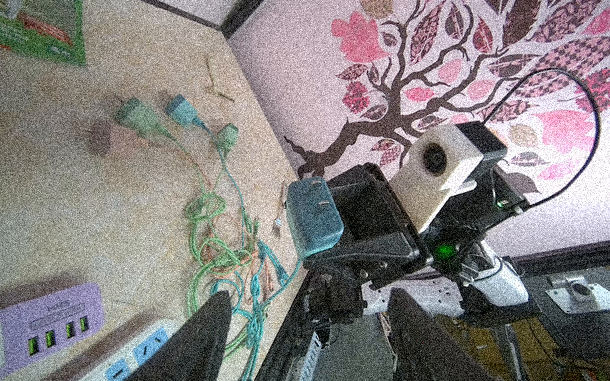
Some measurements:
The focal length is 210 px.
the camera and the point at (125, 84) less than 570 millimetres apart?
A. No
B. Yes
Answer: B
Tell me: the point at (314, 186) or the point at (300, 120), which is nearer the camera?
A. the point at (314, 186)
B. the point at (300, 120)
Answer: A
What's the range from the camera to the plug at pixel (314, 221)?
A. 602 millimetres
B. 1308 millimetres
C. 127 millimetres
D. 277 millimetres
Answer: C
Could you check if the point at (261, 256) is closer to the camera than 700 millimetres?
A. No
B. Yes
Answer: B
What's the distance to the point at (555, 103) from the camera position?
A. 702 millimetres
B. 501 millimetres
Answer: B
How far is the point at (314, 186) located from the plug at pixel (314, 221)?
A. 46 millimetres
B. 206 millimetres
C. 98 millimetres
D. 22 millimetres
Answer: D
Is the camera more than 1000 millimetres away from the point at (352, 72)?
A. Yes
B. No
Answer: B
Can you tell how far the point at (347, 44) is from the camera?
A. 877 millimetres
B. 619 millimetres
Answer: B
